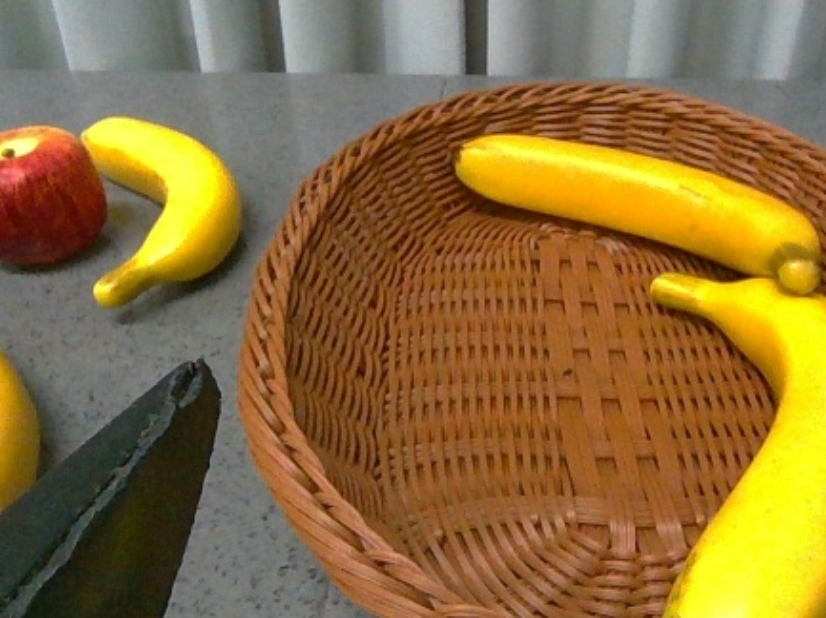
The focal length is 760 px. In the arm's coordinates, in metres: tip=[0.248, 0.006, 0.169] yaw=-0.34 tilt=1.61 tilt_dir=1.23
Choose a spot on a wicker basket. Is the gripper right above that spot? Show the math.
Wicker basket: pixel (500, 443)
Going straight down, the gripper lands: below the image
Error right in the image ~ 0.009 m
Error up in the image ~ 0.124 m
Image right, in the arm's axes = (cos(yaw), sin(yaw)) = (cos(-0.34), sin(-0.34)) = (0.943, -0.333)
Image up, in the arm's axes = (-sin(yaw), cos(yaw)) = (0.333, 0.943)
Move = error right * image right + error up * image up = 0.009 * (0.943, -0.333) + 0.124 * (0.333, 0.943) = (0.050, 0.114) m
Target = tip + move = (0.248, 0.006) + (0.050, 0.114) = (0.298, 0.120) m
Distance to move = sqrt(0.050**2 + 0.114**2) = 0.124 m
Lined up (within 0.02 m)? 0.124 >= 0.02, so no
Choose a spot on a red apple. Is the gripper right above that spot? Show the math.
Red apple: pixel (25, 189)
Going straight down, the gripper lands: below the image
Error right in the image ~ -0.211 m
Error up in the image ~ 0.245 m
Image right, in the arm's axes = (cos(yaw), sin(yaw)) = (cos(-0.34), sin(-0.34)) = (0.943, -0.333)
Image up, in the arm's axes = (-sin(yaw), cos(yaw)) = (0.333, 0.943)
Move = error right * image right + error up * image up = -0.211 * (0.943, -0.333) + 0.245 * (0.333, 0.943) = (-0.117, 0.301) m
Target = tip + move = (0.248, 0.006) + (-0.117, 0.301) = (0.131, 0.307) m
Distance to move = sqrt((-0.117)**2 + 0.301**2) = 0.323 m
Lined up (within 0.02 m)? 0.323 >= 0.02, so no
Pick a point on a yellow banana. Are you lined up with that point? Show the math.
Yellow banana: pixel (699, 212)
Going straight down, the gripper lands: below the image
Error right in the image ~ 0.105 m
Error up in the image ~ 0.225 m
Image right, in the arm's axes = (cos(yaw), sin(yaw)) = (cos(-0.34), sin(-0.34)) = (0.943, -0.333)
Image up, in the arm's axes = (-sin(yaw), cos(yaw)) = (0.333, 0.943)
Move = error right * image right + error up * image up = 0.105 * (0.943, -0.333) + 0.225 * (0.333, 0.943) = (0.174, 0.177) m
Target = tip + move = (0.248, 0.006) + (0.174, 0.177) = (0.422, 0.183) m
Distance to move = sqrt(0.174**2 + 0.177**2) = 0.248 m
Lined up (within 0.02 m)? 0.248 >= 0.02, so no
